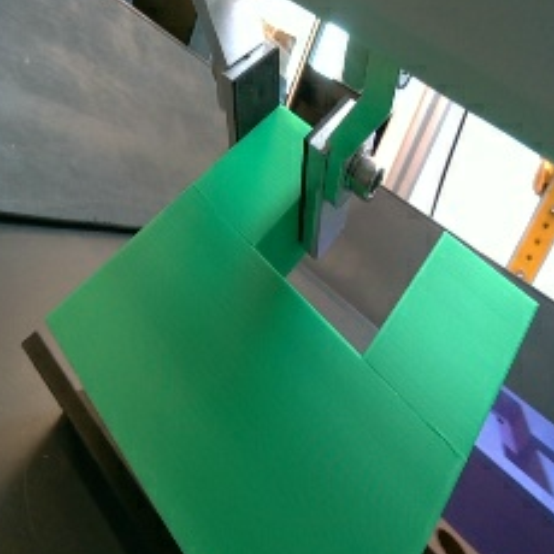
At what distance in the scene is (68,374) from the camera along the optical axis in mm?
193

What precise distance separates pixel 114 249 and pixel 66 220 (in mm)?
42

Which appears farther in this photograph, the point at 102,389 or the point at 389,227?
the point at 389,227

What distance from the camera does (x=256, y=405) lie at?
0.093 m

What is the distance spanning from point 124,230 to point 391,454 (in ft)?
1.079

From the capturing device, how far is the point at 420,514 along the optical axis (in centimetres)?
8.5

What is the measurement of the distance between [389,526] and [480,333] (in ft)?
0.154

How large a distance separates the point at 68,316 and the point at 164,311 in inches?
1.06

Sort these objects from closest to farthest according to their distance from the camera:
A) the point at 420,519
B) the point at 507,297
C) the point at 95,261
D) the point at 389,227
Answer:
the point at 420,519 < the point at 507,297 < the point at 95,261 < the point at 389,227

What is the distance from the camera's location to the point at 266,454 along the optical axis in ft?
0.290

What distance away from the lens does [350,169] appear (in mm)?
118

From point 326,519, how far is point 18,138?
0.310m

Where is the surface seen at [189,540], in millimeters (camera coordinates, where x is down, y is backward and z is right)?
(43, -81, -19)

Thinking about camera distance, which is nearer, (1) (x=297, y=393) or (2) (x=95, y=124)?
(1) (x=297, y=393)

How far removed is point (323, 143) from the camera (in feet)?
0.369

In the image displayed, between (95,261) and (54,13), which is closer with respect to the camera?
(95,261)

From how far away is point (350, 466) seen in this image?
0.289ft

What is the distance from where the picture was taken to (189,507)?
0.083m

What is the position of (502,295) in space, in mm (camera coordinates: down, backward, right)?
(4, -109, 65)

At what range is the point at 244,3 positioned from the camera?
124 mm

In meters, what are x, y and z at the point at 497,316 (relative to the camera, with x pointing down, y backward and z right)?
(0.008, -0.106, 0.061)

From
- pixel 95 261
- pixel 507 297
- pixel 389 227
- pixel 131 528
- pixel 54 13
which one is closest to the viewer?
pixel 507 297

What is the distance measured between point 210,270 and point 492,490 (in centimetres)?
24.0
